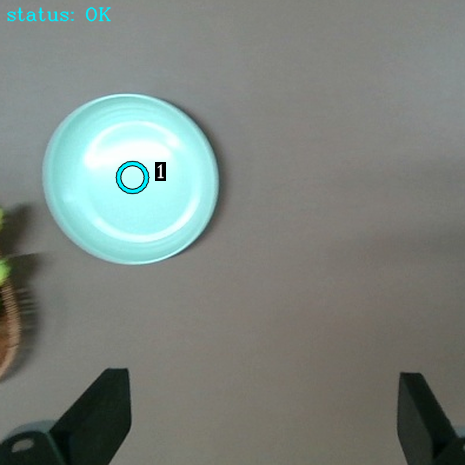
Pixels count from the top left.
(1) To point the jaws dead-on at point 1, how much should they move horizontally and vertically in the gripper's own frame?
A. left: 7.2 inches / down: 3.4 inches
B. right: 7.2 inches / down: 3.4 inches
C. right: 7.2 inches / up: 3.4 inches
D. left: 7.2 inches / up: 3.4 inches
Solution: D. left: 7.2 inches / up: 3.4 inches
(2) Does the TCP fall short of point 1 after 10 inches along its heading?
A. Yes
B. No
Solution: A. Yes
